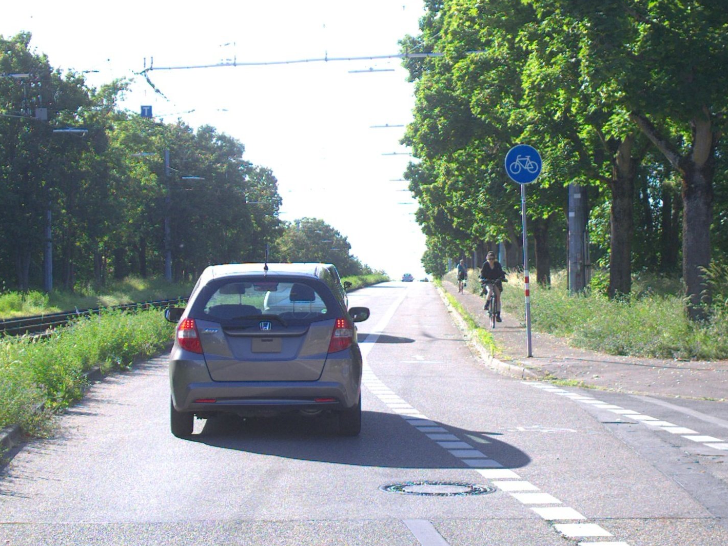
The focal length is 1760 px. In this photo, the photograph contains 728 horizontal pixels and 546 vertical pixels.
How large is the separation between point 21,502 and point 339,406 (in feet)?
12.7

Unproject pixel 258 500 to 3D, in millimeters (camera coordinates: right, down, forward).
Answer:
(-666, 1429, 11115)

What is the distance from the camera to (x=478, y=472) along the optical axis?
1253 cm

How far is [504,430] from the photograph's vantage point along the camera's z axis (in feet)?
51.9

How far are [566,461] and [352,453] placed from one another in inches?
67.2

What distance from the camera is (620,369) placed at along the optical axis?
23994mm

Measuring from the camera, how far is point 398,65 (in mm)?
59608

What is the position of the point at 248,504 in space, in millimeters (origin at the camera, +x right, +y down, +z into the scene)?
(-718, 1425, 10892)

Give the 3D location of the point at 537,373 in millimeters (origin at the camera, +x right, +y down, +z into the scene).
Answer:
(2427, 1395, 24610)

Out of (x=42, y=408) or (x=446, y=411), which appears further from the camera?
(x=446, y=411)

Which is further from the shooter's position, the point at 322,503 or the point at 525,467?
the point at 525,467

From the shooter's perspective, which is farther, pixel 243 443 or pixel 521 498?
pixel 243 443

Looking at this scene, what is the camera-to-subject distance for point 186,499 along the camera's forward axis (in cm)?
1105

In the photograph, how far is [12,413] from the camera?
1459 centimetres

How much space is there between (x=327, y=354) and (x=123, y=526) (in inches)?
176

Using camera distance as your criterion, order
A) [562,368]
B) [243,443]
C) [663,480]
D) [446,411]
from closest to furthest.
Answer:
[663,480], [243,443], [446,411], [562,368]

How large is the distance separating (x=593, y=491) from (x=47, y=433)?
18.2 feet

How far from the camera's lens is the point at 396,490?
11597 millimetres

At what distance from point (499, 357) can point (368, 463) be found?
15484mm

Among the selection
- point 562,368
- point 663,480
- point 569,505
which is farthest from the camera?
point 562,368

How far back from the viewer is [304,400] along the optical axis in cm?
1418

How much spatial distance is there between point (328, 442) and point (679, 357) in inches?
449

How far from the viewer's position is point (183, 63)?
1911 inches
